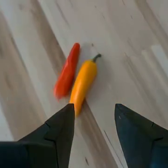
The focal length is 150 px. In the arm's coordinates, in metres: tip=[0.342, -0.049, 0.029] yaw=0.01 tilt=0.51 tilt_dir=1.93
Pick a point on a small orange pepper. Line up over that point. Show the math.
Small orange pepper: pixel (82, 84)
Going straight down, the gripper lands at: (100, 109)
Gap right in the picture: about -0.016 m
Gap up in the picture: about 0.024 m
Picture right, in the arm's axes = (cos(yaw), sin(yaw)) = (cos(0.01), sin(0.01)) = (1.000, 0.010)
Picture up, in the arm's axes = (-sin(yaw), cos(yaw)) = (-0.010, 1.000)
Move = gap right * picture right + gap up * picture up = -0.016 * (1.000, 0.010) + 0.024 * (-0.010, 1.000) = (-0.016, 0.024) m
New position = tip + move = (0.342, -0.049) + (-0.016, 0.024) = (0.326, -0.025) m
Length of the move = sqrt((-0.016)^2 + 0.024^2) = 0.029 m
Lined up before moving (within 0.02 m)? 0.029 >= 0.02, so no
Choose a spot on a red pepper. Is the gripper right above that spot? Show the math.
Red pepper: pixel (66, 76)
Going straight down, the gripper lands at: (100, 109)
Gap right in the picture: about -0.033 m
Gap up in the picture: about 0.032 m
Picture right, in the arm's axes = (cos(yaw), sin(yaw)) = (cos(0.01), sin(0.01)) = (1.000, 0.010)
Picture up, in the arm's axes = (-sin(yaw), cos(yaw)) = (-0.010, 1.000)
Move = gap right * picture right + gap up * picture up = -0.033 * (1.000, 0.010) + 0.032 * (-0.010, 1.000) = (-0.033, 0.032) m
New position = tip + move = (0.342, -0.049) + (-0.033, 0.032) = (0.309, -0.017) m
Length of the move = sqrt((-0.033)^2 + 0.032^2) = 0.046 m
Lined up (within 0.02 m)? 0.046 >= 0.02, so no
